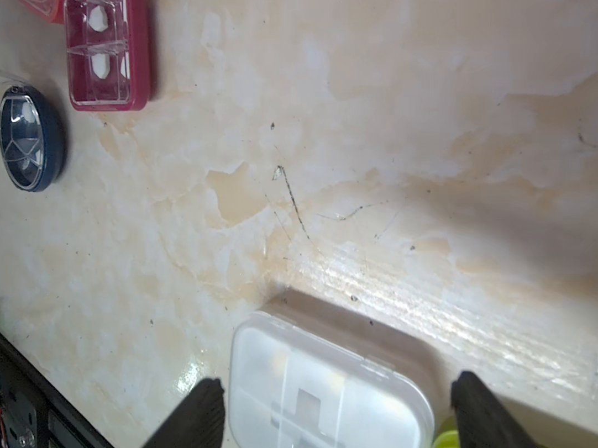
Operator: Where along the depth axis is the lid at (330,421), counting from the camera? Measure in cm. No need to be exact.
Robot: 16cm
Operator: Camera frame question: should the TCP go up or down to point at the lid at (330,421)?
Robot: down
